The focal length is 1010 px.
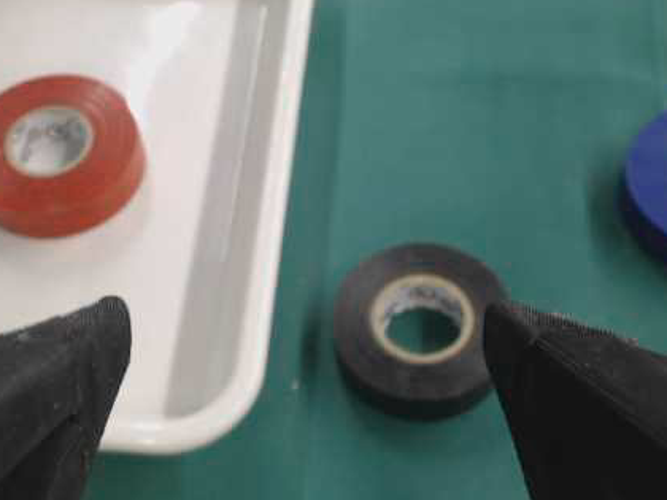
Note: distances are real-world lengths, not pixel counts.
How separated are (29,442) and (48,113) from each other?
1.088 ft

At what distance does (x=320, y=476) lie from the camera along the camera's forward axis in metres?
0.355

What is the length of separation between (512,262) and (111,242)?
0.532 ft

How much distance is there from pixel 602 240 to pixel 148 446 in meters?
0.200

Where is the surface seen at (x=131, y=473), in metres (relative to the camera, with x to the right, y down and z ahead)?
(-0.072, 0.080, 0.357)

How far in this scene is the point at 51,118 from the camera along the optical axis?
1.415 feet

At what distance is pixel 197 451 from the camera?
14.23 inches

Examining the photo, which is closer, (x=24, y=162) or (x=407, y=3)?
(x=24, y=162)

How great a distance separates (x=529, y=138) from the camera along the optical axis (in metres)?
0.438

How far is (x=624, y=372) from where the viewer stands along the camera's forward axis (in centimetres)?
12.1

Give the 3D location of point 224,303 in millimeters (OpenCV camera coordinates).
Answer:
(-42, 21, 391)

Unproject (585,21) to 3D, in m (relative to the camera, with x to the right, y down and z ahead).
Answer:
(0.117, -0.106, 0.477)

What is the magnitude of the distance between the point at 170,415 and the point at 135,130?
12.4 cm

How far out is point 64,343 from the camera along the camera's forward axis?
5.20 inches

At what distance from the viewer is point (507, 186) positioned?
42.4 centimetres

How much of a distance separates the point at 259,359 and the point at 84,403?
0.194 meters

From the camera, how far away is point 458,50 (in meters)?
0.468

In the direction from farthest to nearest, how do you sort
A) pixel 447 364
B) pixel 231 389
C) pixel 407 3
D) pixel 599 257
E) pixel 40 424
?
pixel 407 3, pixel 599 257, pixel 447 364, pixel 231 389, pixel 40 424

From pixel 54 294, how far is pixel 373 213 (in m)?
0.133

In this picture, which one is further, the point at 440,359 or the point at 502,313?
the point at 440,359

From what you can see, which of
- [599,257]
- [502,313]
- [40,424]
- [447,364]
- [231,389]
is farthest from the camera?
[599,257]

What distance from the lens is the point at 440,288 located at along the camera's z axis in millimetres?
378
